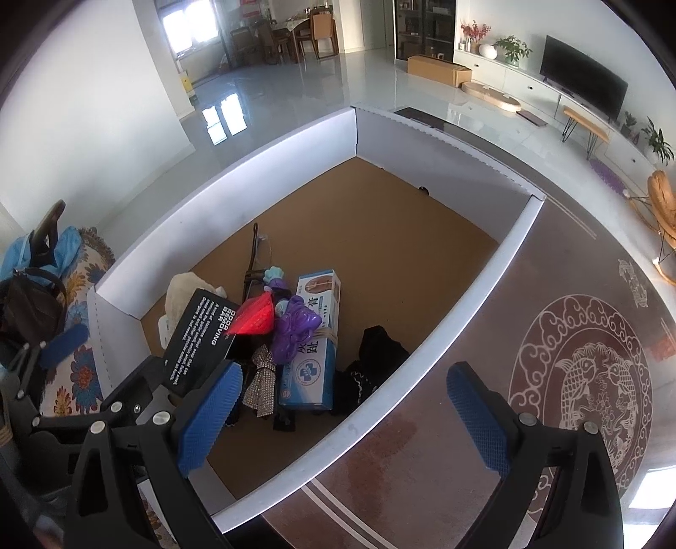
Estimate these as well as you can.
Which is closer to where the photo was taken from, the blue-and-white medicine box or pixel x=159, y=254? The blue-and-white medicine box.
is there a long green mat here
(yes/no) No.
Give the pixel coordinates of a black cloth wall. I can't answer that: there isn't a black cloth wall in the photo.
